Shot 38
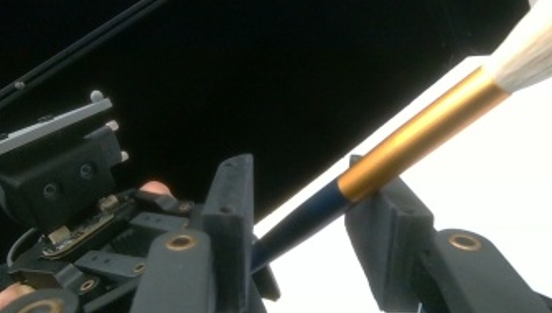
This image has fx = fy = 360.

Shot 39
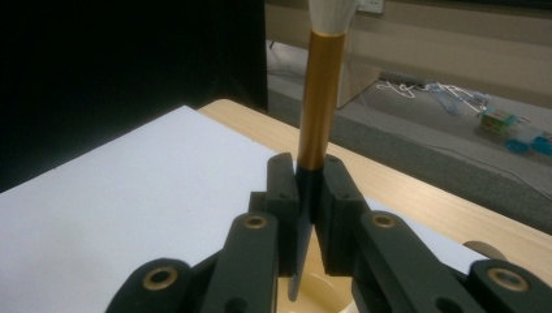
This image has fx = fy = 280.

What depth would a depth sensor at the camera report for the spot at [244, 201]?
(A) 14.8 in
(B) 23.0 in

A

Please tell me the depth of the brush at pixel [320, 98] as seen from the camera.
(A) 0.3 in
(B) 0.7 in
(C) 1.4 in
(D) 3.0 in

D

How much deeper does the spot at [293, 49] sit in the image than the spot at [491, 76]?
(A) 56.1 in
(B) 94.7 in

A

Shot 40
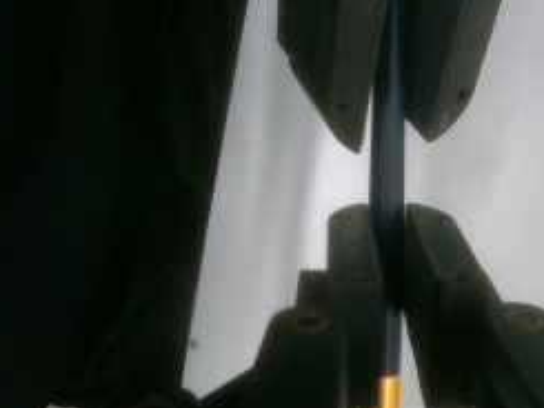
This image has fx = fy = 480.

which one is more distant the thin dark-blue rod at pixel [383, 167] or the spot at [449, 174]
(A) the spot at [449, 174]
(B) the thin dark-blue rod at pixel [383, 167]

A

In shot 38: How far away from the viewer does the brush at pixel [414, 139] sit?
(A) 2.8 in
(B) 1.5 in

A

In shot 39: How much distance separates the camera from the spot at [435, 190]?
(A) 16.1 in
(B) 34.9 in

A

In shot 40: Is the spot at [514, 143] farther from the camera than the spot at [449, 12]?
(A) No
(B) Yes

B

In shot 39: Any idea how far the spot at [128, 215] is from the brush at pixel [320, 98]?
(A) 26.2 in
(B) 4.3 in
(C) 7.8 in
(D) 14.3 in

D

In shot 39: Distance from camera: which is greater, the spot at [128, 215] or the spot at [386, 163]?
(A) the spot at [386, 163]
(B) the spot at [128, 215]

A

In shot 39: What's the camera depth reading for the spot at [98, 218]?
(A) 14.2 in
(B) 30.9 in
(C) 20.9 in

A

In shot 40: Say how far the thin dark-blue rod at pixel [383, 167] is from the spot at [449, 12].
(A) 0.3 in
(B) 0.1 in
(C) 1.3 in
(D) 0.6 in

C

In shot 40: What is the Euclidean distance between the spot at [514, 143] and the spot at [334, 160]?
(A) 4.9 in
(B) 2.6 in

B

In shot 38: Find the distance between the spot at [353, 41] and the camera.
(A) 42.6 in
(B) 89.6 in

A

